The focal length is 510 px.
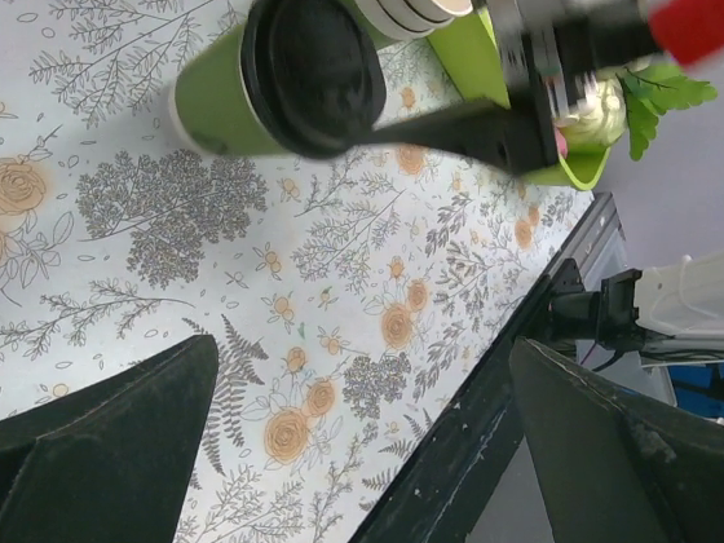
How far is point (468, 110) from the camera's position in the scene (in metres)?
0.219

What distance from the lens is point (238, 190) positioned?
37.2 cm

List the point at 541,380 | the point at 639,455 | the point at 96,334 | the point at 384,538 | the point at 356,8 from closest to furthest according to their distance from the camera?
1. the point at 639,455
2. the point at 541,380
3. the point at 96,334
4. the point at 356,8
5. the point at 384,538

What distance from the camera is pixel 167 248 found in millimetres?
333

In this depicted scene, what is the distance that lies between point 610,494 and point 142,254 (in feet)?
0.987

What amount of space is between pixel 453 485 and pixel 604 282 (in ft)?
0.995

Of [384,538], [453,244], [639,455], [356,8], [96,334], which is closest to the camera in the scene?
[639,455]

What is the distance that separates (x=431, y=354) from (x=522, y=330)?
0.177 meters

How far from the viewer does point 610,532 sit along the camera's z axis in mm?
89

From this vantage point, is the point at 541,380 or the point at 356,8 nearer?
the point at 541,380

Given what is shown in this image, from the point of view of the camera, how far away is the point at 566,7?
17.3cm

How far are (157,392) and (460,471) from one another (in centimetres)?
47.6

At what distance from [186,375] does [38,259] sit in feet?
0.692

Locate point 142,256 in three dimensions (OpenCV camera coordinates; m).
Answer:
(-0.138, -0.009, 0.322)

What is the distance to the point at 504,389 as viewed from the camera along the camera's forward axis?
59.1 cm

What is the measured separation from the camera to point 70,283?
0.960 feet

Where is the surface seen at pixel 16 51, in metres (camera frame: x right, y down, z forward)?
(-0.192, -0.122, 0.285)

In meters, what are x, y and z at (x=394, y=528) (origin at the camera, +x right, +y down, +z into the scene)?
(0.030, 0.235, 0.454)

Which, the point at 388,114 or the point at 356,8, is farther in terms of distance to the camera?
the point at 388,114

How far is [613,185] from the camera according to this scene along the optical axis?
2.720 feet

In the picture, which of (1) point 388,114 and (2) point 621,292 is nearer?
(1) point 388,114

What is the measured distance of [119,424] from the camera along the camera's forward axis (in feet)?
0.303

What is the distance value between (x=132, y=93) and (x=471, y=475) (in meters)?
0.469
